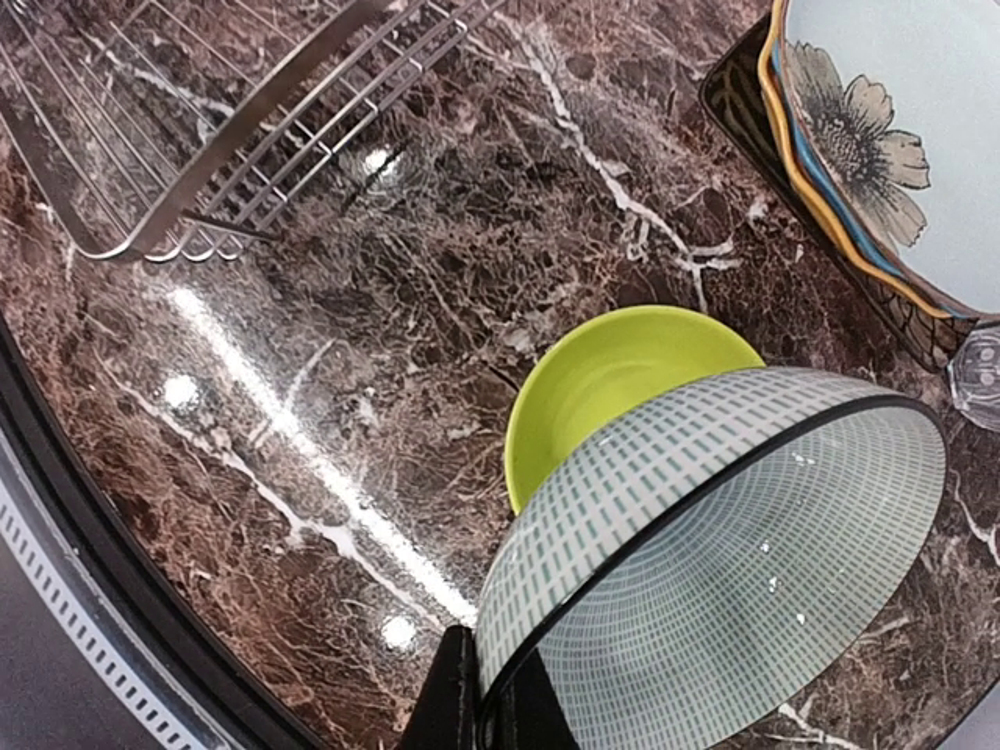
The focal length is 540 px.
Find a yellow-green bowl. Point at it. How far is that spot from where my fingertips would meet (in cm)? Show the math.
Where the fingertips would meet: at (487, 647), depth ≈ 9.4 cm
Yellow-green bowl: at (630, 355), depth ≈ 22.0 cm
Ahead = object depth - fingertip depth = 22.0 - 9.4 = 12.6 cm
Right of the fingertips ≈ 6.1 cm
Down from the fingertips ≈ -6.1 cm
Total distance = sqrt(ahead^2 + right^2 + down^2) = sqrt(12.6^2 + 6.1^2 + (-6.1)^2) = 15.3 cm
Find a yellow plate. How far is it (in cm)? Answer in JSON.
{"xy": [814, 202], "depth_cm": 19.0}
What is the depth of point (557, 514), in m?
0.078
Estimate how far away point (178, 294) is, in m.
0.260
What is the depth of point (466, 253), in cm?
24.7
